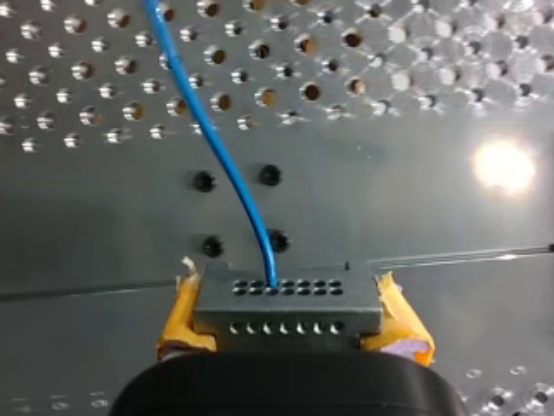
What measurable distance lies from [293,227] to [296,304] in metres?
0.116

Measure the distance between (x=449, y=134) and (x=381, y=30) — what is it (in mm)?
53

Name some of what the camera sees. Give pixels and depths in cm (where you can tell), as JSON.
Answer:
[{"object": "grey connector block", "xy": [283, 299], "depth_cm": 12.5}, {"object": "cable", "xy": [210, 130]}]

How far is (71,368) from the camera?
251 mm

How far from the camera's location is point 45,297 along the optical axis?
248 millimetres

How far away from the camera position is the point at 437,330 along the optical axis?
0.238 m

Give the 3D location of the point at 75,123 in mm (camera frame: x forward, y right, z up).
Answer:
(238, -91, 38)

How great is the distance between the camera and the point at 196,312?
0.401 ft

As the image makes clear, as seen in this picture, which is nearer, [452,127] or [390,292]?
[390,292]

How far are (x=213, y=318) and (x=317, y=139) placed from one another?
0.128m

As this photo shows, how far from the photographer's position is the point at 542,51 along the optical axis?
222 mm

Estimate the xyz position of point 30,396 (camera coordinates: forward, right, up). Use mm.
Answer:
(254, -121, -92)

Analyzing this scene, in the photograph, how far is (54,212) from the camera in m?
0.243

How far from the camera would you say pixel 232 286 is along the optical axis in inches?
5.17

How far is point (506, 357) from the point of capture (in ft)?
0.779

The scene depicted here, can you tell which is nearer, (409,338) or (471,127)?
(409,338)

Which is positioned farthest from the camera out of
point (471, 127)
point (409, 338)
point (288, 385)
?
point (471, 127)
